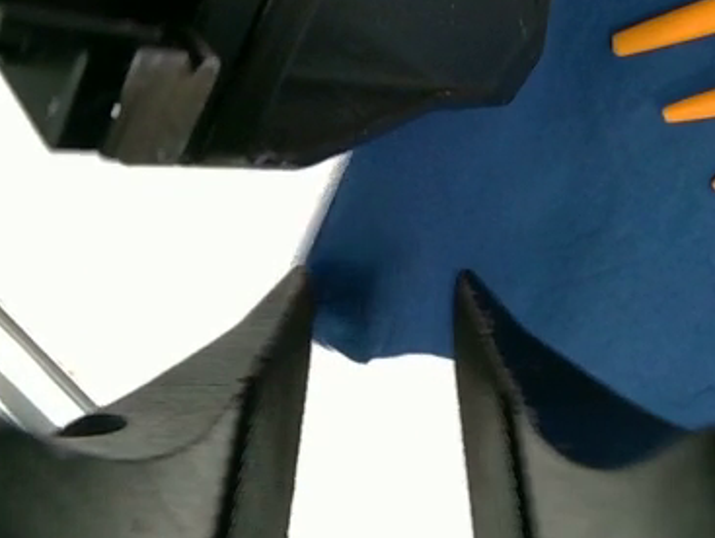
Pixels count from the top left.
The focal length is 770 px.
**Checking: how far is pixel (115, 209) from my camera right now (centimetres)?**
19.2 cm.

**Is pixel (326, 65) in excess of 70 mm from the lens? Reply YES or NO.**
YES.

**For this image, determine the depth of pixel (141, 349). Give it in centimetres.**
20.8 cm.

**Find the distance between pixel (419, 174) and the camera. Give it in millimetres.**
176 mm.

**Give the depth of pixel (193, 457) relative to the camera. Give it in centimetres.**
6.5 cm.

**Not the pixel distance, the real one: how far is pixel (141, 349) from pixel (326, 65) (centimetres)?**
13.4 cm.

